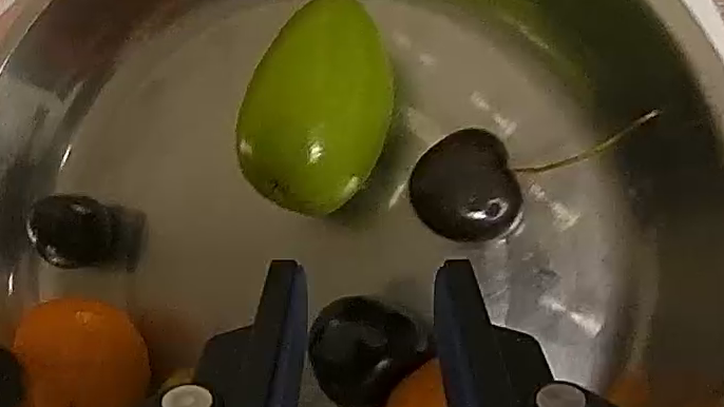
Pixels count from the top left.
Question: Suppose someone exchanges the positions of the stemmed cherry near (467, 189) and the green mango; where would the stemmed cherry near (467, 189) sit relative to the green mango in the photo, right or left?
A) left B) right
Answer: A

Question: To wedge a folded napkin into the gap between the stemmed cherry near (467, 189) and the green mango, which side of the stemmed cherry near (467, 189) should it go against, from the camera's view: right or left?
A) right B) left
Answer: B

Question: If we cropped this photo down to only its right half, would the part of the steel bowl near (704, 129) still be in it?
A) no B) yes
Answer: B

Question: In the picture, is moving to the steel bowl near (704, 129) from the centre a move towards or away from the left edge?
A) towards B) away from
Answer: B

